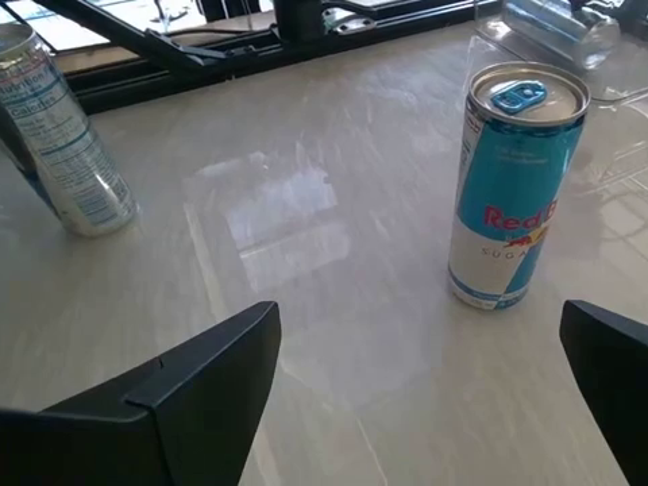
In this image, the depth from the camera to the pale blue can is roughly 20 cm.
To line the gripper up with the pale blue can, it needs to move 5 cm right.
